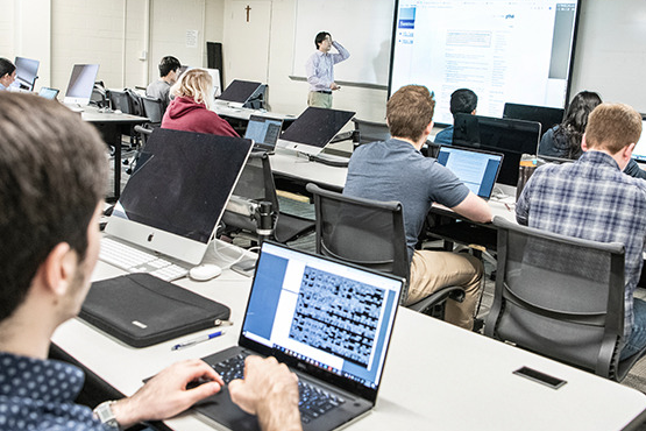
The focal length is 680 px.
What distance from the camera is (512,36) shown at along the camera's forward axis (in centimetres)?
798

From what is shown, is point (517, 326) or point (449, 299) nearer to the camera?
point (517, 326)

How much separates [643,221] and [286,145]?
2780 millimetres

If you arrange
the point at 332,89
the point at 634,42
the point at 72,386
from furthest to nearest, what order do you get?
the point at 332,89, the point at 634,42, the point at 72,386

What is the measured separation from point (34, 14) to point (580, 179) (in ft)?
27.1

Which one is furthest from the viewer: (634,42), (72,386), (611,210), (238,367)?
(634,42)

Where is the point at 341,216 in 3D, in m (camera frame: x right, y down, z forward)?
(0.07, 0.00, 2.58)

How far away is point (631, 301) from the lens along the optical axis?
225 cm

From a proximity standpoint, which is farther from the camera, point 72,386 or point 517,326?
point 517,326

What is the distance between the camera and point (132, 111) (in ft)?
23.2

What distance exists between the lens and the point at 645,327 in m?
2.36

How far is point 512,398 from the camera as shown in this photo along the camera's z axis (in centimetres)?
132

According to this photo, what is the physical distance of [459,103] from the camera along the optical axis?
205 inches

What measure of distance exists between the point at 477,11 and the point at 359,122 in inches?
160

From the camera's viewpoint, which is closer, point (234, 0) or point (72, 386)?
point (72, 386)

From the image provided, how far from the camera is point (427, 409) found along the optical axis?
1.26 metres

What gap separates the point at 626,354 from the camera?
2260 millimetres

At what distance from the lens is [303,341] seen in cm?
131

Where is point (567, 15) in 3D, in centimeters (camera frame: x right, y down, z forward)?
(264, -216, 760)

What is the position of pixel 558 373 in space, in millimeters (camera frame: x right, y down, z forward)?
(497, 334, 1461)

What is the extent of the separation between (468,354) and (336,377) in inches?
15.2

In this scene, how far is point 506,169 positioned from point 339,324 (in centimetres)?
268

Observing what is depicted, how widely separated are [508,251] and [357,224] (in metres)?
0.55
